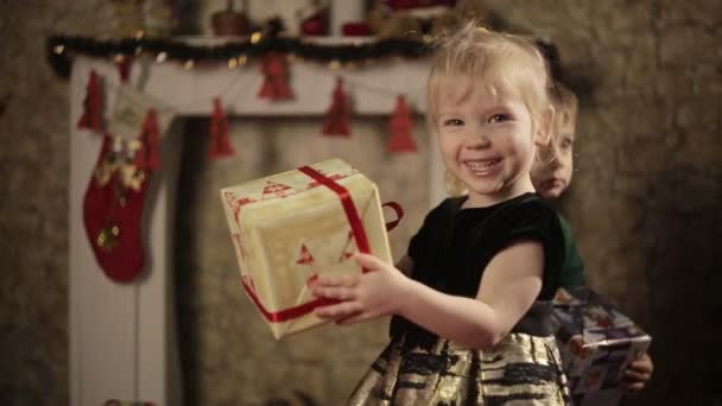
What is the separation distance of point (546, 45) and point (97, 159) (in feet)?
5.08

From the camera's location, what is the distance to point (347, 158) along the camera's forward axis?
283 centimetres

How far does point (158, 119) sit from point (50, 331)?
1.03m

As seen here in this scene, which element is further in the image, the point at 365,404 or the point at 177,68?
the point at 177,68

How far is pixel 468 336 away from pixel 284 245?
236mm

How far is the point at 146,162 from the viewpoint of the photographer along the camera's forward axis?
259 cm

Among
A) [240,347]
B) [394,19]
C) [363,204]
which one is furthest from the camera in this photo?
[240,347]

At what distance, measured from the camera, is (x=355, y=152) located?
2822 mm

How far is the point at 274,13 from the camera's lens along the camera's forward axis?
281 centimetres

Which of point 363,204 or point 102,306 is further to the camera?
point 102,306

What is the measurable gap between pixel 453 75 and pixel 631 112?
1940mm

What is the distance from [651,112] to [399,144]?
36.6 inches

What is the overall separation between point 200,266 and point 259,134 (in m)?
0.57

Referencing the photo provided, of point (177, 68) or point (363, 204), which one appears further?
point (177, 68)

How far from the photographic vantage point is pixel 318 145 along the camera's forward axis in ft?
9.30

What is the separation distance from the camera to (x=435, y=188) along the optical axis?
261cm

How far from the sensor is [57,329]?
3031 millimetres

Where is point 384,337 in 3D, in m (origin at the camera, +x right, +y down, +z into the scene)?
(0.09, 0.50, 2.88)

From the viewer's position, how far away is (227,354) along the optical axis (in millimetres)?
2994

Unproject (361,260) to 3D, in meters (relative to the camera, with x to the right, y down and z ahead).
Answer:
(0.00, 0.07, 0.88)

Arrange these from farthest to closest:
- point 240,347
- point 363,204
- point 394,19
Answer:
point 240,347 > point 394,19 > point 363,204

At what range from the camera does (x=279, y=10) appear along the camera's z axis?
9.24ft

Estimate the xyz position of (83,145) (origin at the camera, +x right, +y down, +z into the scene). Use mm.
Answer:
(-968, -201, 2701)
